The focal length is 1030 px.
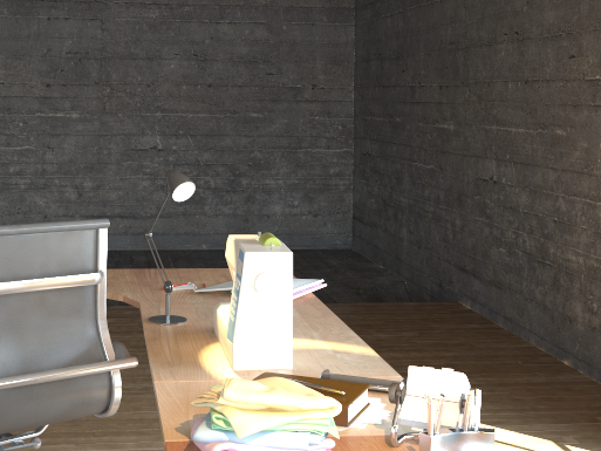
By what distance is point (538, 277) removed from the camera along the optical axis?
5.87 meters

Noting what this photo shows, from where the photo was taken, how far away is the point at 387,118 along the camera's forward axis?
8759mm

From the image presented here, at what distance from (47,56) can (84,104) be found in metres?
0.56

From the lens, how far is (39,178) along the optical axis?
943 cm

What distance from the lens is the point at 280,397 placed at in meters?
1.77

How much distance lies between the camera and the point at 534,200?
587 centimetres

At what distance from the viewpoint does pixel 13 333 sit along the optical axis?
2666 mm

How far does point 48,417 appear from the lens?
273cm

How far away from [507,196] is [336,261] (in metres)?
3.20

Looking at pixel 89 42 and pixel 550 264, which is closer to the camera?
pixel 550 264

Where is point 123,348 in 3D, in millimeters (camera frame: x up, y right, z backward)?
(-330, -481, -2859)

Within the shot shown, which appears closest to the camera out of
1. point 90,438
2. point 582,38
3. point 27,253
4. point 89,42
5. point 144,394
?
point 27,253

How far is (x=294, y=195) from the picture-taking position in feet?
32.5

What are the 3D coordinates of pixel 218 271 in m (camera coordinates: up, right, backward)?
(-0.16, -0.29, -3.68)

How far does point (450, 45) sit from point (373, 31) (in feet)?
6.85

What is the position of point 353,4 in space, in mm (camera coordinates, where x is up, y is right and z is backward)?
(2116, 512, -9792)

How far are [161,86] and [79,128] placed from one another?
0.85 meters

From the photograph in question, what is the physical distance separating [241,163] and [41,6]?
237 centimetres

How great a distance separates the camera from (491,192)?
650 centimetres

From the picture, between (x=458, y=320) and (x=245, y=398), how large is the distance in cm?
494

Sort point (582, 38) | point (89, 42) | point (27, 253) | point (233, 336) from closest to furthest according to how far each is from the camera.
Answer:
point (233, 336) < point (27, 253) < point (582, 38) < point (89, 42)

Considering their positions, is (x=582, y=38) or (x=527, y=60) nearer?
(x=582, y=38)
